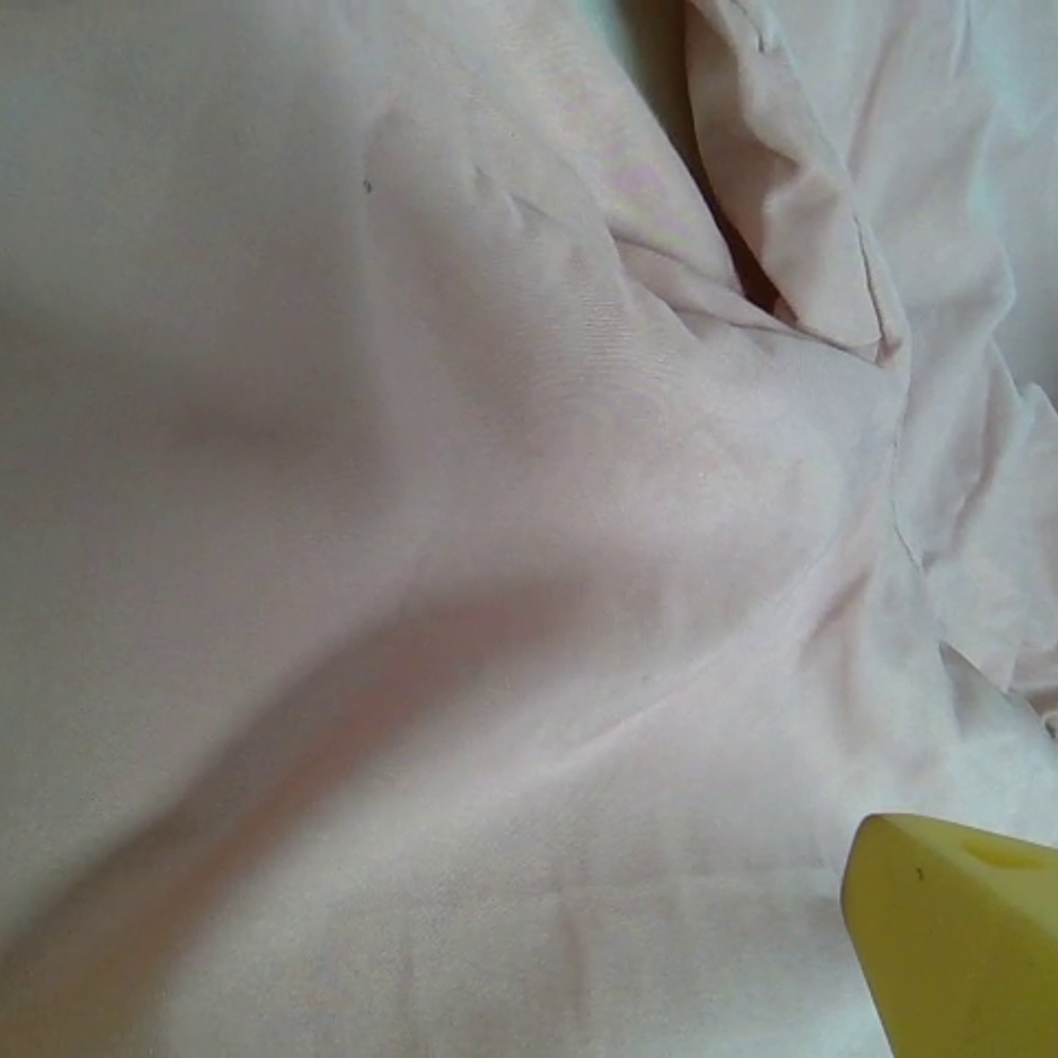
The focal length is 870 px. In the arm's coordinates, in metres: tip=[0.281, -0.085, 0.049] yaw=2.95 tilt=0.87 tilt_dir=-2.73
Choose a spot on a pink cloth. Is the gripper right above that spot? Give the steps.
Pink cloth: pixel (380, 549)
Spot straight below the gripper: (221, 779)
Gap right in the picture ~ 0.027 m
Gap up in the picture ~ 0.032 m
Picture right, in the arm's axes = (cos(yaw), sin(yaw)) = (cos(2.95), sin(2.95)) = (-0.982, 0.190)
Picture up, in the arm's axes = (-sin(yaw), cos(yaw)) = (-0.190, -0.982)
Move = gap right * picture right + gap up * picture up = 0.027 * (-0.982, 0.190) + 0.032 * (-0.190, -0.982) = (-0.033, -0.026) m
Target = tip + move = (0.281, -0.085) + (-0.033, -0.026) = (0.248, -0.111) m
Length of the move = sqrt((-0.033)**2 + (-0.026)**2) = 0.042 m
Lined up (within 0.02 m)? 0.042 >= 0.02, so no
